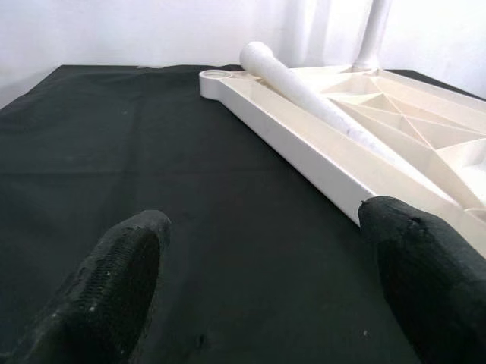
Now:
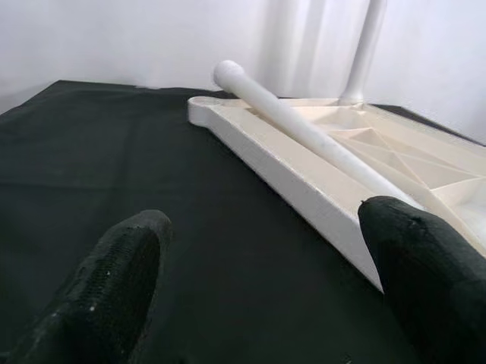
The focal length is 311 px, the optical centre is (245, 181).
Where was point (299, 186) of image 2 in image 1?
[305, 153]
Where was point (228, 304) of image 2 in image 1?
[237, 262]
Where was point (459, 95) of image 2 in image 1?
out of view
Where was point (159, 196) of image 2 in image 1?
[174, 168]
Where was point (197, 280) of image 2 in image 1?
[209, 243]
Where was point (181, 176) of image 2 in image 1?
[194, 149]
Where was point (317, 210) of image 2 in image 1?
[321, 176]
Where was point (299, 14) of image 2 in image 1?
out of view
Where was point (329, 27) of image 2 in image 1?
out of view
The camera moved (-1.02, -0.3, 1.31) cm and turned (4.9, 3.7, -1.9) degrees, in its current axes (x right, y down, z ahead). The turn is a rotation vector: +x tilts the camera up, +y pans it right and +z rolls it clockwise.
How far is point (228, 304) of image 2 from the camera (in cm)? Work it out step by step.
Same point in image 1: (237, 262)
Lens distortion: small
Corrected for the turn = (237, 262) rotated by (-4.9, -3.7, 1.9) degrees = (213, 291)
Disparity in x = 213 − 228 = -15 px
Pixels from centre = 213 − 245 = -32 px
Depth = (focal length × move right − pixels from centre × move ahead) ÷ disparity = (311 × (-1.02) − (-32) × 1.31) ÷ (-15) = (-317.22 − (-41.92)) ÷ (-15) = -275.3 ÷ (-15) = 18.4 cm
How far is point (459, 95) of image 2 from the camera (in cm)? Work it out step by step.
Same point in image 1: out of view, so can't triangulate
Depth by eye ≈ 84.0 cm
